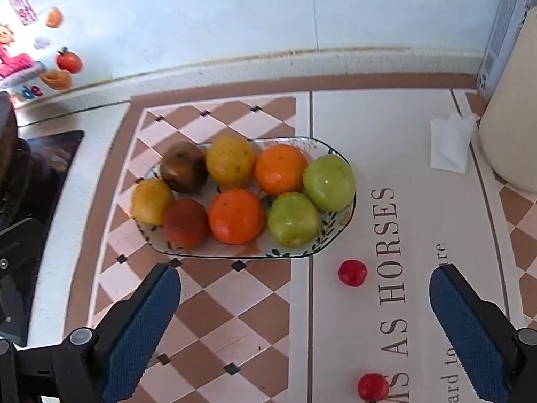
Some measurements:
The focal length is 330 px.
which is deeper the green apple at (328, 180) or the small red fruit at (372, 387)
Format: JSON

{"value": "green apple"}

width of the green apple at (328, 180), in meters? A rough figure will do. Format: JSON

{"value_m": 0.05}

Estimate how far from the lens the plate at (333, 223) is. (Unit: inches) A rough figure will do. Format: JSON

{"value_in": 14}

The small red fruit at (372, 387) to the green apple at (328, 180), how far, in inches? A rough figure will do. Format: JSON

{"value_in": 8}

